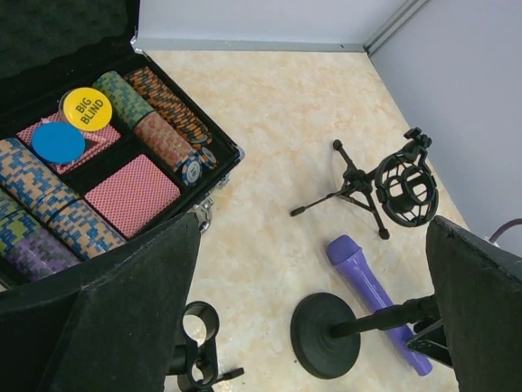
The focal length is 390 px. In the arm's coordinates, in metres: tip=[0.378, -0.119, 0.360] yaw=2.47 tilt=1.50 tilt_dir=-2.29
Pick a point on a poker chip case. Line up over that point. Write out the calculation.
Poker chip case: pixel (29, 20)
Spot straight below the gripper: (123, 363)
Offset right in the picture ≈ -0.185 m
Offset up in the picture ≈ 0.278 m
Picture right, in the arm's axes = (cos(yaw), sin(yaw)) = (cos(2.47), sin(2.47)) = (-0.783, 0.622)
Picture up, in the arm's axes = (-sin(yaw), cos(yaw)) = (-0.622, -0.783)
Move = offset right × picture right + offset up × picture up = -0.185 × (-0.783, 0.622) + 0.278 × (-0.622, -0.783) = (-0.028, -0.333) m
Goal = tip + move = (0.378, -0.119) + (-0.028, -0.333) = (0.350, -0.452) m
Distance to move = √((-0.028)² + (-0.333)²) = 0.334 m
Lined up before the move (within 0.02 m)? 0.334 ≥ 0.02, so no
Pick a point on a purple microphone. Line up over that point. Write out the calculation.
Purple microphone: pixel (343, 251)
Spot straight below the gripper: (123, 363)
Offset right in the picture ≈ 0.257 m
Offset up in the picture ≈ 0.171 m
Picture right, in the arm's axes = (cos(yaw), sin(yaw)) = (cos(2.47), sin(2.47)) = (-0.783, 0.622)
Picture up, in the arm's axes = (-sin(yaw), cos(yaw)) = (-0.622, -0.783)
Move = offset right × picture right + offset up × picture up = 0.257 × (-0.783, 0.622) + 0.171 × (-0.622, -0.783) = (-0.308, 0.026) m
Goal = tip + move = (0.378, -0.119) + (-0.308, 0.026) = (0.070, -0.093) m
Distance to move = √((-0.308)² + 0.026²) = 0.309 m
Lined up before the move (within 0.02 m)? 0.309 ≥ 0.02, so no
